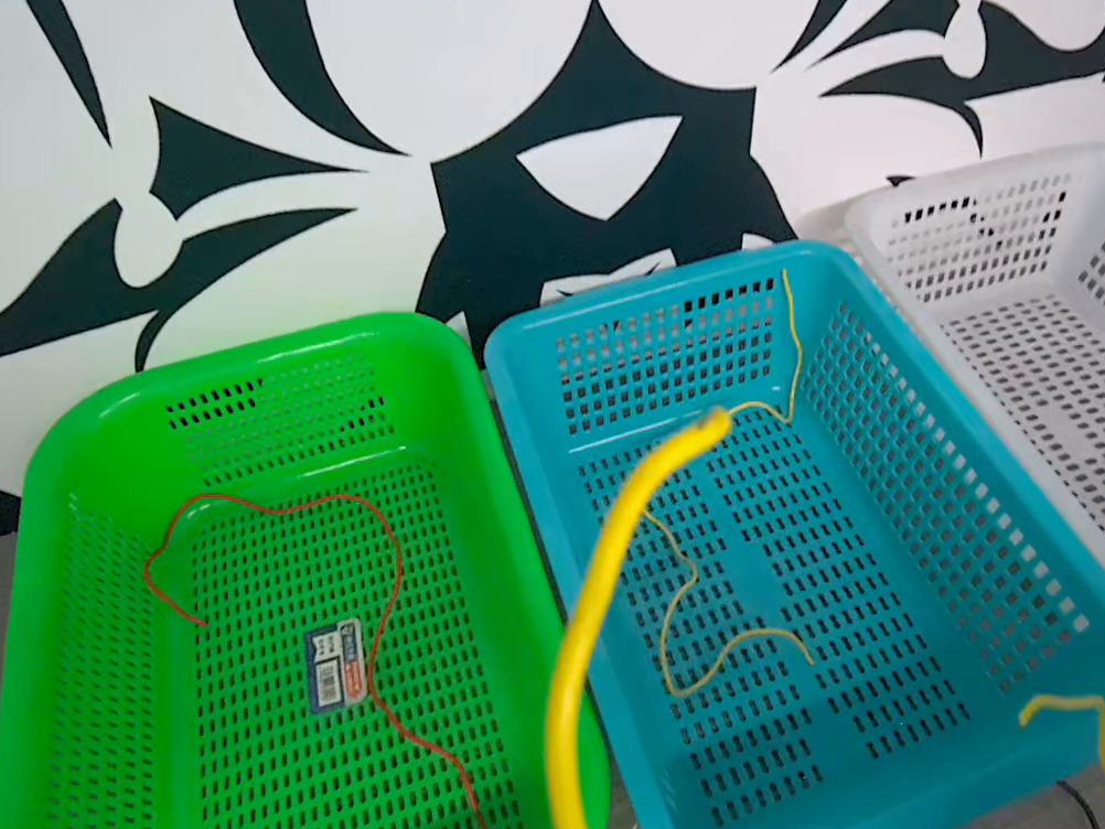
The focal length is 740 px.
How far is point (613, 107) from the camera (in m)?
0.487
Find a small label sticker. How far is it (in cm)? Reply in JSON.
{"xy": [338, 684], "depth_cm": 44.8}
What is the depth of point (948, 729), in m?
0.432
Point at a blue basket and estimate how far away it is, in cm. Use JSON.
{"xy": [867, 527], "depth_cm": 50.7}
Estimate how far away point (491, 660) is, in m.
0.453
